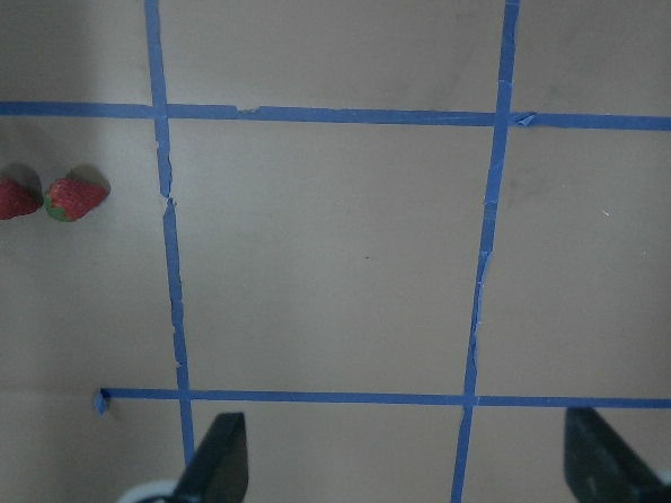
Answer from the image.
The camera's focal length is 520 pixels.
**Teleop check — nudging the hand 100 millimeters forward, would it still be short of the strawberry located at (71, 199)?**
yes

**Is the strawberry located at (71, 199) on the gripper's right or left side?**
From what I can see, left.

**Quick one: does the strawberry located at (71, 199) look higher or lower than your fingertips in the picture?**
The strawberry located at (71, 199) is higher in the picture.

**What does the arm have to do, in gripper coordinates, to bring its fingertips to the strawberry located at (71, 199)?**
The gripper should go 217 millimeters left, 61 millimeters up and 209 millimeters forward.

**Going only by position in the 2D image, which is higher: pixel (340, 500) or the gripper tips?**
In the 2D image, the gripper tips appear higher than pixel (340, 500).

